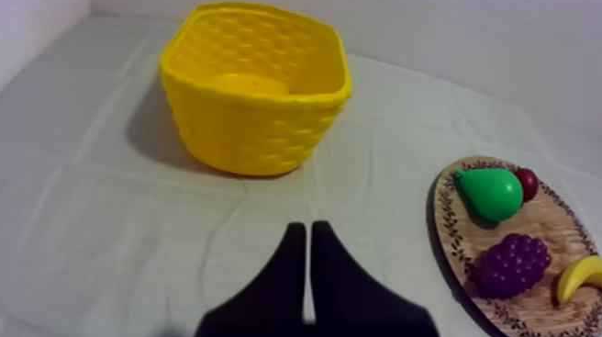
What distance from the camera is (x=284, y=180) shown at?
1.315ft

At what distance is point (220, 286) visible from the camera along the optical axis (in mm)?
287

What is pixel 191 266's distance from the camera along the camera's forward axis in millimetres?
294

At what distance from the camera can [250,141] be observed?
341 mm

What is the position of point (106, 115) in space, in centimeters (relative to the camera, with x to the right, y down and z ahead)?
(-25.5, -7.0, 41.3)

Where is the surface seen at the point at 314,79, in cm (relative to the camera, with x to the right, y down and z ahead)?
(1.8, -11.9, 46.4)

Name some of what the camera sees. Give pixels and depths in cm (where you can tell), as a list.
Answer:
- board [546, 225]: 44.4 cm
- basket [256, 88]

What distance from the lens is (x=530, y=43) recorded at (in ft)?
2.107

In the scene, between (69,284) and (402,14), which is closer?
(69,284)

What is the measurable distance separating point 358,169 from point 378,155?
5.0 cm

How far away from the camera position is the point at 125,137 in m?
0.392

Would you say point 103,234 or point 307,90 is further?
point 307,90

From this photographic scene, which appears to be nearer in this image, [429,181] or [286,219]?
[286,219]

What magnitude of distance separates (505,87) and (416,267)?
1.975ft

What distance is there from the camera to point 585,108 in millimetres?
732

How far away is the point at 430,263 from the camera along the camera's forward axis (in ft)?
1.150

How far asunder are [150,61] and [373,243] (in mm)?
438

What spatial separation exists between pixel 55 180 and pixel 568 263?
26.41 inches
